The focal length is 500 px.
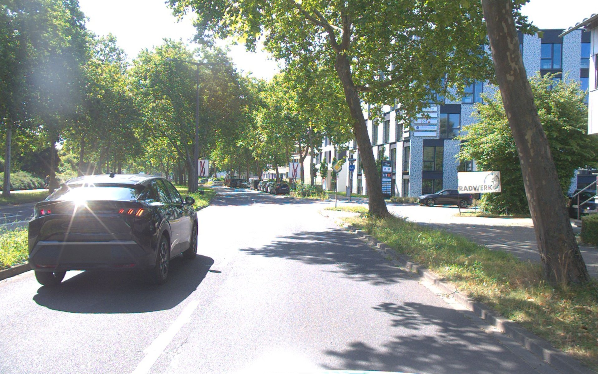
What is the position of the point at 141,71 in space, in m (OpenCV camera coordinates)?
(-15.57, -10.26, 48.21)

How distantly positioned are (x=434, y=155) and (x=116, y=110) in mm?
34057

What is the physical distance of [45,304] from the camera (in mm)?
6422

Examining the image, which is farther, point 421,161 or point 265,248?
point 421,161

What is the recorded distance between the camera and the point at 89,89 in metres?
40.4

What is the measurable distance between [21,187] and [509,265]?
61093mm

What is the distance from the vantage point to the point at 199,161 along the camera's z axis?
165 ft

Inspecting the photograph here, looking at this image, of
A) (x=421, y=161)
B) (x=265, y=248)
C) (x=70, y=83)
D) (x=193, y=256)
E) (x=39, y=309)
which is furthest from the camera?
(x=421, y=161)

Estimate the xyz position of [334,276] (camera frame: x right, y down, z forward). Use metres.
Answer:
(0.53, 1.51, 8.65)

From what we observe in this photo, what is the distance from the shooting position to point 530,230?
61.4 feet

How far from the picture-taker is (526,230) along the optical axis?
61.6 ft

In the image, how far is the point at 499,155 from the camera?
29.7 m

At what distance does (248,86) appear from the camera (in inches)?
2140

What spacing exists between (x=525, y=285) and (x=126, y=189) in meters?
5.64

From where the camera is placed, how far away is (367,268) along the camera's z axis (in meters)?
9.47

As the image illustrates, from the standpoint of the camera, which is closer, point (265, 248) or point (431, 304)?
point (431, 304)

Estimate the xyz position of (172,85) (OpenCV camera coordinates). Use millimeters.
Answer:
(-12248, -8743, 46929)

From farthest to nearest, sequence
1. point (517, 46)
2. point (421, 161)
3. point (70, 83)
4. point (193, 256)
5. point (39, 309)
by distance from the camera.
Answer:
point (421, 161), point (70, 83), point (193, 256), point (517, 46), point (39, 309)

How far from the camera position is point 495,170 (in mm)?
29987

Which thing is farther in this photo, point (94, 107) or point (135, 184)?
point (94, 107)

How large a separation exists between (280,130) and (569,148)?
41.3 m

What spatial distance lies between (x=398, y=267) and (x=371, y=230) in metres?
5.71

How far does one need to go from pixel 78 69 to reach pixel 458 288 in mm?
41800
